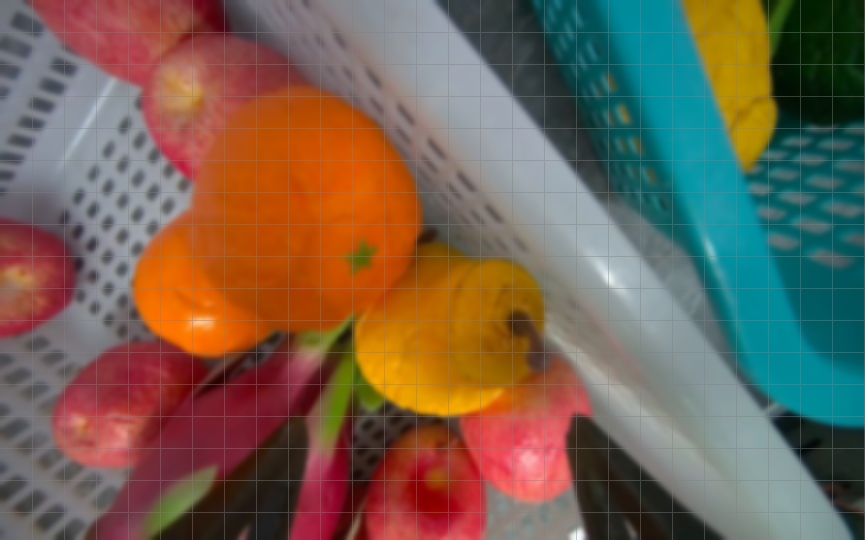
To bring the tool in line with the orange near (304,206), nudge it left.
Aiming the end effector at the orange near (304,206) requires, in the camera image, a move up.
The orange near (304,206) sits 7 centimetres from the camera.
